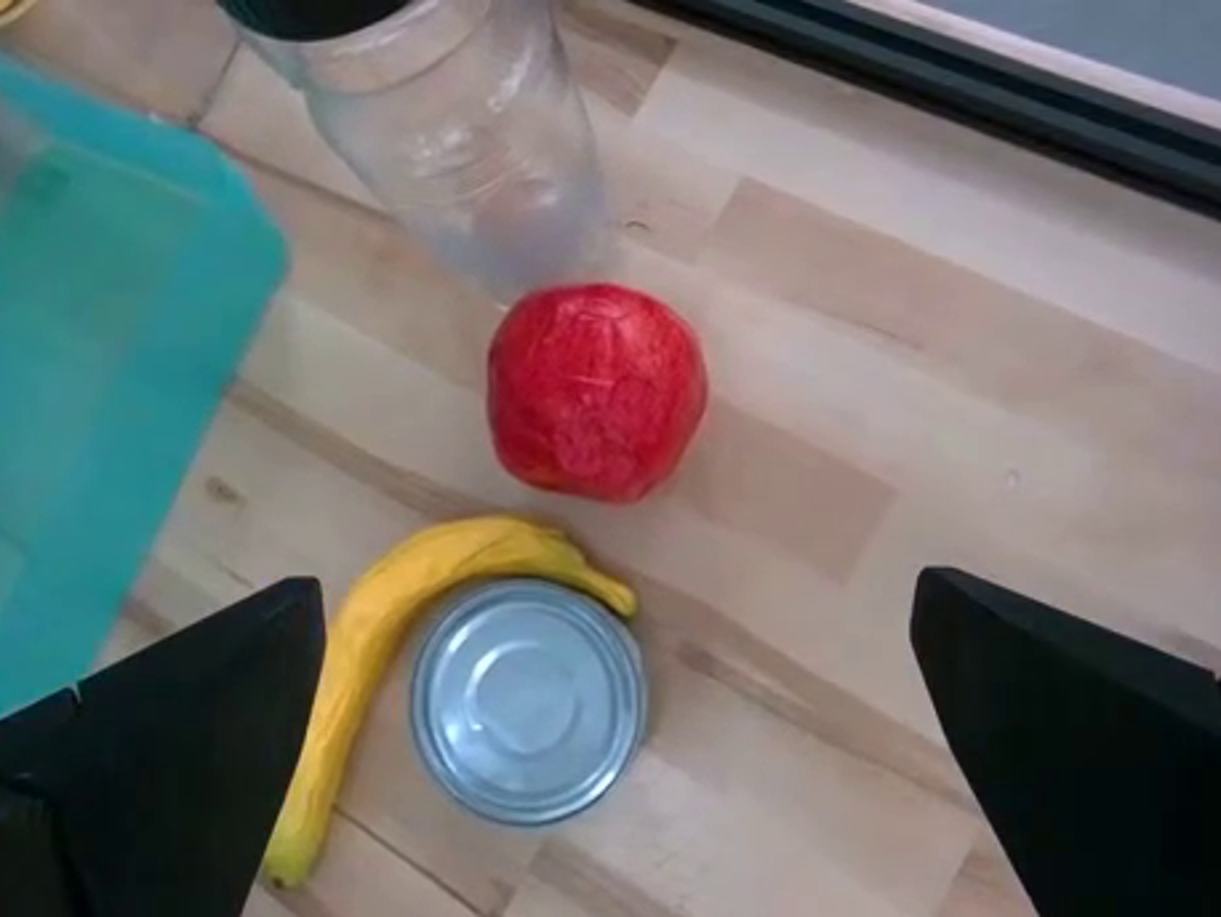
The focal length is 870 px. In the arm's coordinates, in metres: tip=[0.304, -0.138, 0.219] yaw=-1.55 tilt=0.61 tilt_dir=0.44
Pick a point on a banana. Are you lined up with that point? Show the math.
Banana: at (475, 547)
Going straight down, the gripper lands at: (755, 636)
Gap right in the image ≈ -0.099 m
Gap up in the image ≈ 0.033 m
Image right, in the arm's axes = (cos(yaw), sin(yaw)) = (cos(-1.55), sin(-1.55)) = (0.021, -1.000)
Image up, in the arm's axes = (-sin(yaw), cos(yaw)) = (1.000, 0.021)
Move = gap right × image right + gap up × image up = -0.099 × (0.021, -1.000) + 0.033 × (1.000, 0.021) = (0.031, 0.100) m
New position = tip + move = (0.304, -0.138) + (0.031, 0.100) = (0.335, -0.038) m
Distance to move = √(0.031² + 0.100²) = 0.105 m
Lined up (within 0.02 m)? 0.105 ≥ 0.02, so no
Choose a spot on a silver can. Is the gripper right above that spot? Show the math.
Silver can: at (529, 678)
Going straight down, the gripper lands at: (755, 636)
Gap right in the image ≈ -0.079 m
Gap up in the image ≈ -0.014 m
Image right, in the arm's axes = (cos(yaw), sin(yaw)) = (cos(-1.55), sin(-1.55)) = (0.021, -1.000)
Image up, in the arm's axes = (-sin(yaw), cos(yaw)) = (1.000, 0.021)
Move = gap right × image right + gap up × image up = -0.079 × (0.021, -1.000) + (-0.014) × (1.000, 0.021) = (-0.016, 0.079) m
New position = tip + move = (0.304, -0.138) + (-0.016, 0.079) = (0.288, -0.059) m
Distance to move = √((-0.016)² + 0.079²) = 0.081 m
Lined up (within 0.02 m)? 0.081 ≥ 0.02, so no
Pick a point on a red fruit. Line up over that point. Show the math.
Red fruit: at (595, 395)
Going straight down, the gripper lands at: (755, 636)
Gap right in the image ≈ -0.042 m
Gap up in the image ≈ 0.075 m
Image right, in the arm's axes = (cos(yaw), sin(yaw)) = (cos(-1.55), sin(-1.55)) = (0.021, -1.000)
Image up, in the arm's axes = (-sin(yaw), cos(yaw)) = (1.000, 0.021)
Move = gap right × image right + gap up × image up = -0.042 × (0.021, -1.000) + 0.075 × (1.000, 0.021) = (0.074, 0.044) m
New position = tip + move = (0.304, -0.138) + (0.074, 0.044) = (0.378, -0.094) m
Distance to move = √(0.074² + 0.044²) = 0.086 m
Already lined up (within 0.02 m)? 0.086 ≥ 0.02, so no
